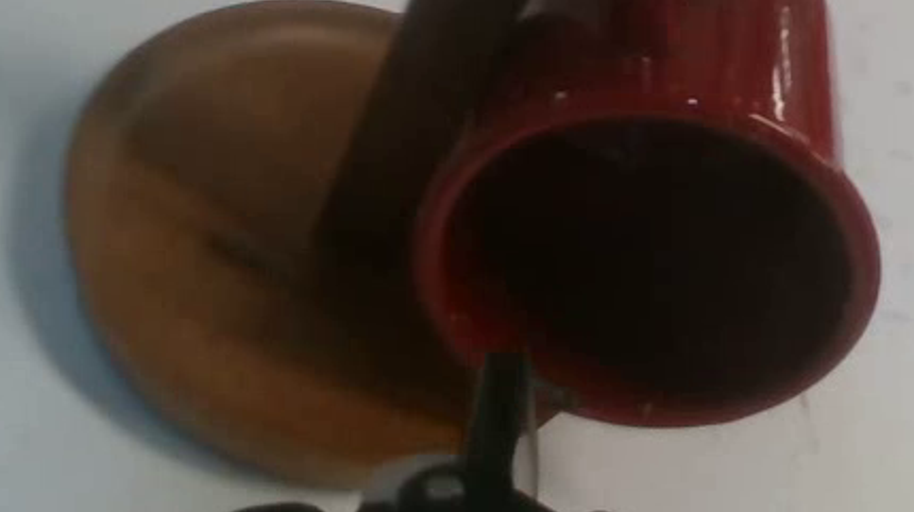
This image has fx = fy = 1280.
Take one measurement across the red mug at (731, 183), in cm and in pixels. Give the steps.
True size: about 8.9 cm
Edges: (501, 61), (879, 261)
Size in the image = sqrt((879 - 501)^2 + (261 - 61)^2) = 428 px
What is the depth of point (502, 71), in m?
0.28
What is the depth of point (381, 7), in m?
0.42
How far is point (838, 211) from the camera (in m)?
0.26
